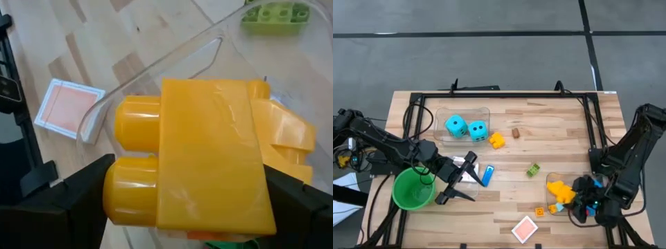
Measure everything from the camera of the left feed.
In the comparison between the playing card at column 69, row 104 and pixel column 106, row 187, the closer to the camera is pixel column 106, row 187.
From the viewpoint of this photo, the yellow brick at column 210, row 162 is 8.3 cm away.
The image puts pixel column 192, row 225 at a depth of 7.3 cm.
